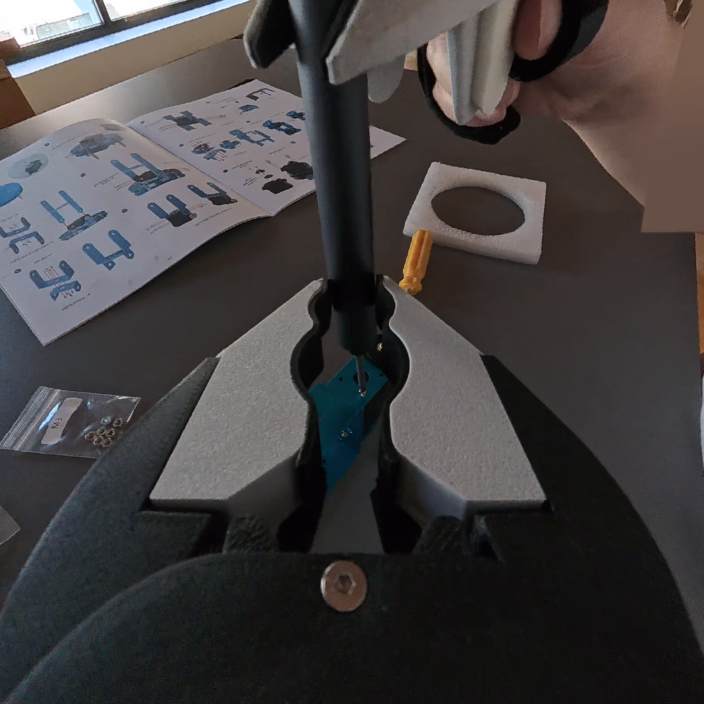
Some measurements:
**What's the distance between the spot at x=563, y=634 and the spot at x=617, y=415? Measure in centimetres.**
23.8

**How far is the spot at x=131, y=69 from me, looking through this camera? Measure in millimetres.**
2927

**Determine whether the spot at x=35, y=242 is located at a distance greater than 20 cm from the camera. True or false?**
True

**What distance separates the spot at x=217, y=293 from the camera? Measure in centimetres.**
30.0

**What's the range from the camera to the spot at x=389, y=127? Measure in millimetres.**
458

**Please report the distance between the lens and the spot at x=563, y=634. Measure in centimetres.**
4.9

